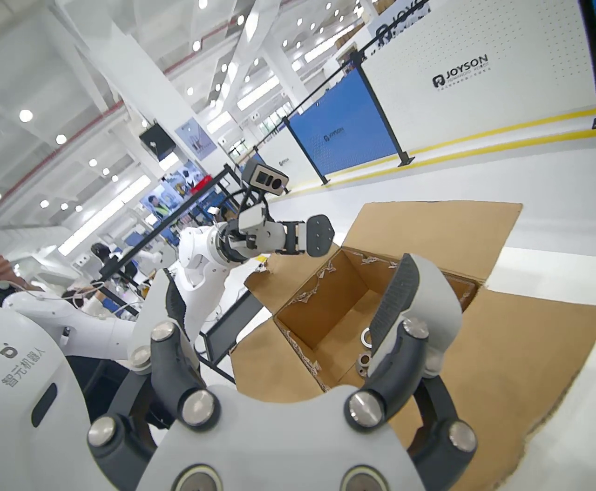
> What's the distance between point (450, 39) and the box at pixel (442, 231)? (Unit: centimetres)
195 centimetres
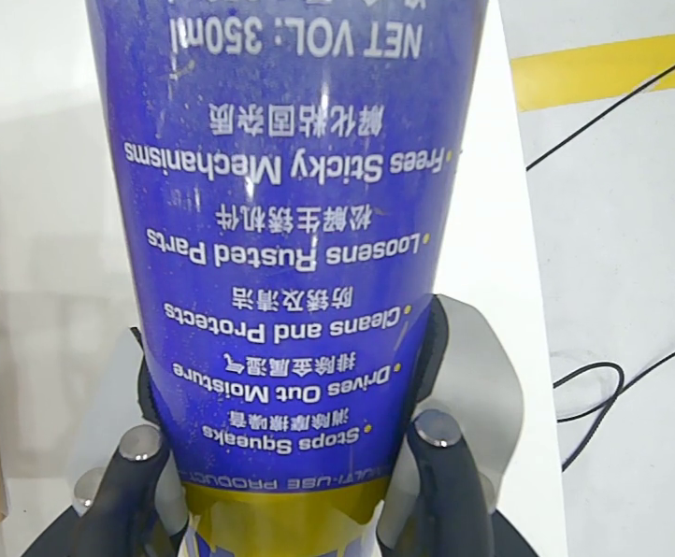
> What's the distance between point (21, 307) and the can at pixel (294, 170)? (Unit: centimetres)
29 centimetres
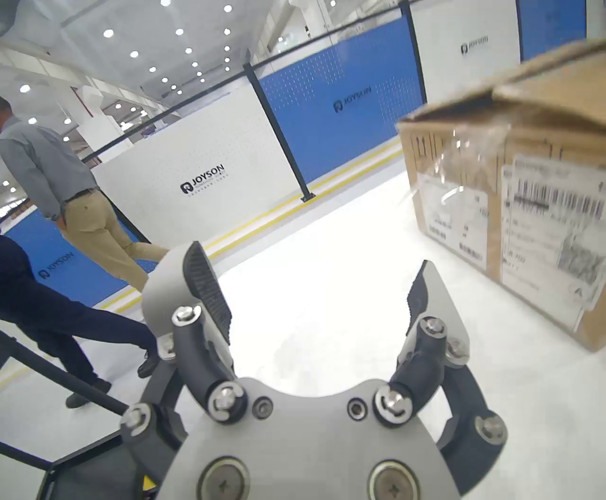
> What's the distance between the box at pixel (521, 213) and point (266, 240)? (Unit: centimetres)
189 centimetres
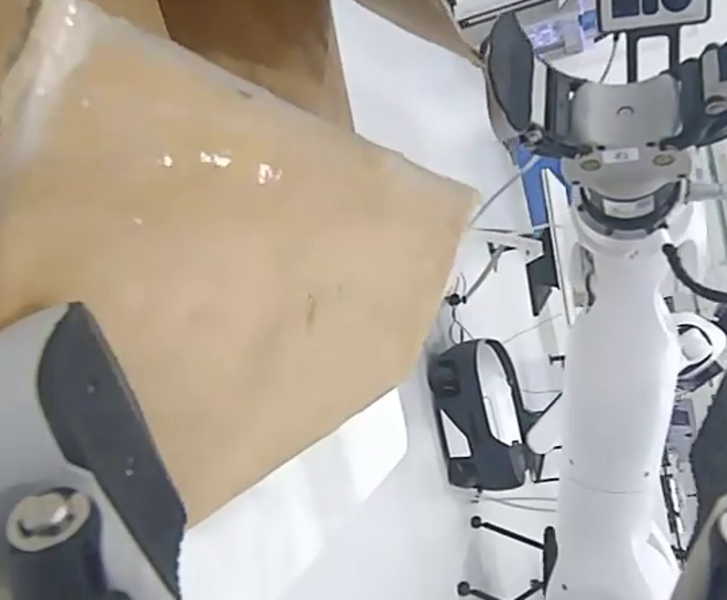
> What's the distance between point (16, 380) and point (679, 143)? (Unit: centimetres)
33 centimetres
